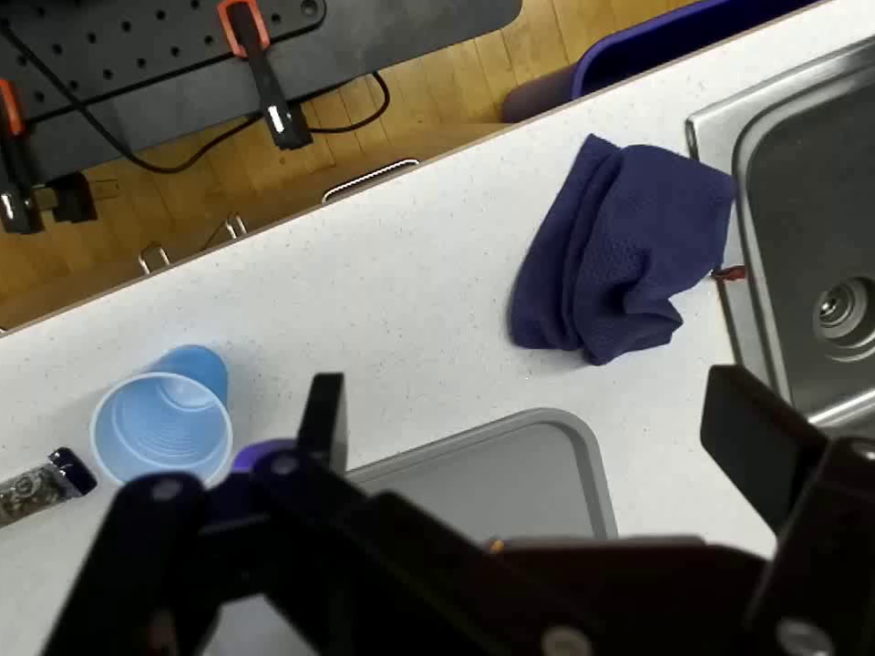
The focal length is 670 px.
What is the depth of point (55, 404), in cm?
55.1
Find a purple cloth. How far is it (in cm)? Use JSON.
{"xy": [632, 235], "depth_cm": 49.4}
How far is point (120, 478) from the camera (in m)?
0.455
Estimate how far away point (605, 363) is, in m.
0.564
